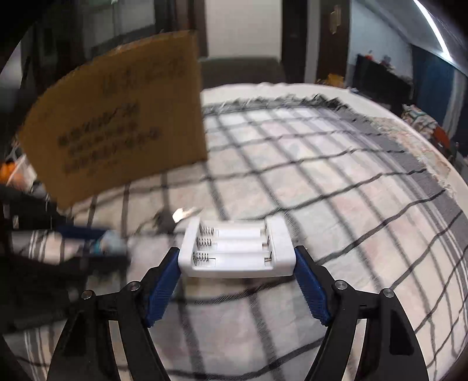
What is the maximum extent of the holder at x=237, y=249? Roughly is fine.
Probably 7 centimetres.
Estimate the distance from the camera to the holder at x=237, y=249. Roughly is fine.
The camera is 12 centimetres from the holder at x=237, y=249.
